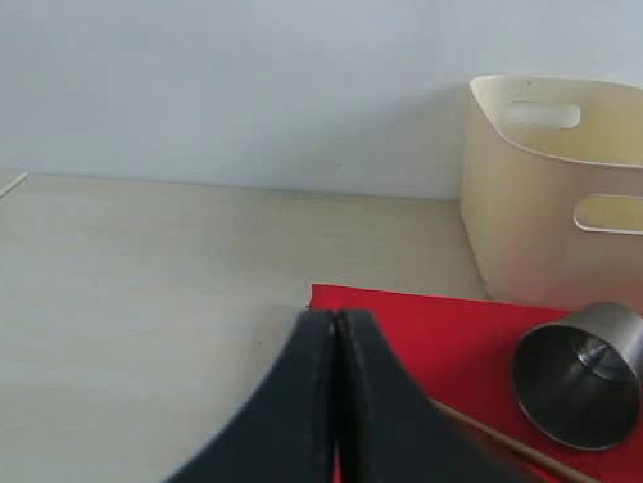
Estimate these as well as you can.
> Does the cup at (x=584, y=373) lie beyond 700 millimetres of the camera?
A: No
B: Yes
A
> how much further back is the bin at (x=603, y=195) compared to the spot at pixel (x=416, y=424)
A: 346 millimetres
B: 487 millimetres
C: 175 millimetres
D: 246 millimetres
A
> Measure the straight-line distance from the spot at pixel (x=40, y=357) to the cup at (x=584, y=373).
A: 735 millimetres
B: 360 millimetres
B
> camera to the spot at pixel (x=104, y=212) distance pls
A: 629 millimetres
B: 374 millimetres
A
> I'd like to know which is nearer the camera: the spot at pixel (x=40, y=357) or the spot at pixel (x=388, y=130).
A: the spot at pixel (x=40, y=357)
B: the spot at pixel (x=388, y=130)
A
